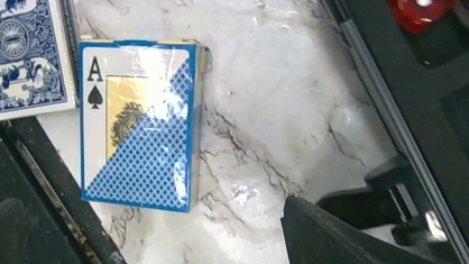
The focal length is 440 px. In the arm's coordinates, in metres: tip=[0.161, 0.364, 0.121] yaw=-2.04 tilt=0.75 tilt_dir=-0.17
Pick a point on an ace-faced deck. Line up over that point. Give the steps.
Ace-faced deck: pixel (139, 124)
Spot straight below the gripper: (212, 155)
Offset right in the image ≈ -0.035 m
Offset up in the image ≈ 0.020 m
Image right, in the arm's axes = (cos(yaw), sin(yaw)) = (cos(-2.04), sin(-2.04)) = (-0.452, -0.892)
Image up, in the arm's axes = (-sin(yaw), cos(yaw)) = (0.892, -0.452)
Move = offset right × image right + offset up × image up = -0.035 × (-0.452, -0.892) + 0.020 × (0.892, -0.452) = (0.034, 0.022) m
Target = tip + move = (0.161, 0.364) + (0.034, 0.022) = (0.195, 0.386) m
Length of the move = √(0.034² + 0.022²) = 0.040 m
Lined up to begin with (within 0.02 m)? 0.040 ≥ 0.02, so no
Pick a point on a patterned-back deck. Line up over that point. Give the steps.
Patterned-back deck: pixel (14, 30)
Spot straight below the gripper: (212, 155)
Offset right in the image ≈ -0.110 m
Offset up in the image ≈ 0.072 m
Image right, in the arm's axes = (cos(yaw), sin(yaw)) = (cos(-2.04), sin(-2.04)) = (-0.452, -0.892)
Image up, in the arm's axes = (-sin(yaw), cos(yaw)) = (0.892, -0.452)
Move = offset right × image right + offset up × image up = -0.110 × (-0.452, -0.892) + 0.072 × (0.892, -0.452) = (0.114, 0.066) m
Target = tip + move = (0.161, 0.364) + (0.114, 0.066) = (0.275, 0.430) m
Length of the move = √(0.114² + 0.066²) = 0.132 m
Lined up to begin with (within 0.02 m)? 0.132 ≥ 0.02, so no
